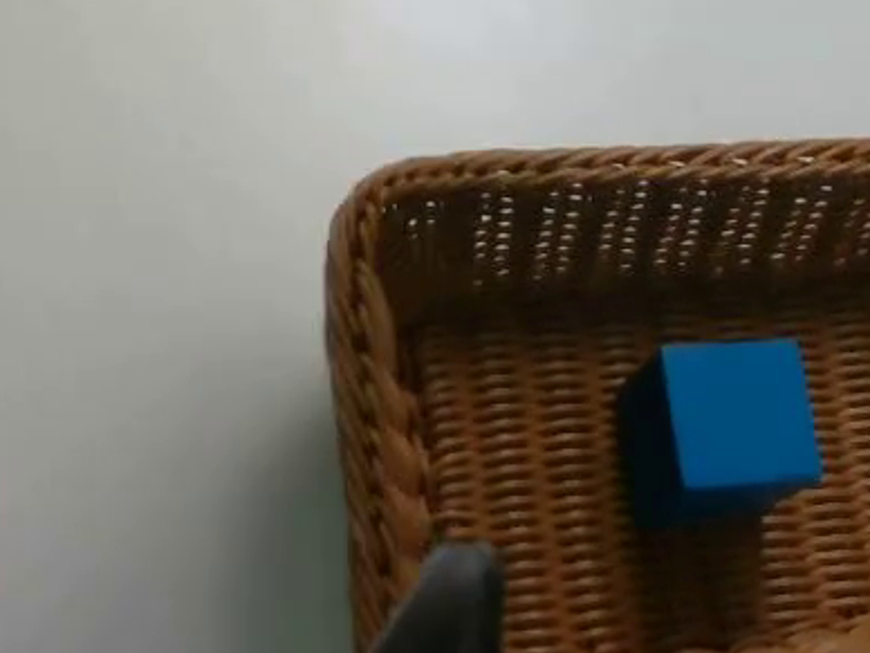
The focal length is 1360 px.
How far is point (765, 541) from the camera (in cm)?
49.6
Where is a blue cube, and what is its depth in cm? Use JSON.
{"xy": [714, 418], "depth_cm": 44.6}
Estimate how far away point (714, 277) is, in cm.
53.0
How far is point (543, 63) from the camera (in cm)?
56.0
